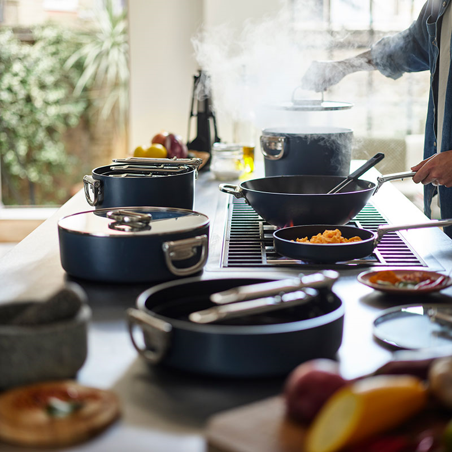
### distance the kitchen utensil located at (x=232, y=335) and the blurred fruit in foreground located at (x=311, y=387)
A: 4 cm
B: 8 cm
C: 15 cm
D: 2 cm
C

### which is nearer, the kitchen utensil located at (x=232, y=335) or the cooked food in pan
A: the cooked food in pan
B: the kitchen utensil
B

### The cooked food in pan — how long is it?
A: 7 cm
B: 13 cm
B

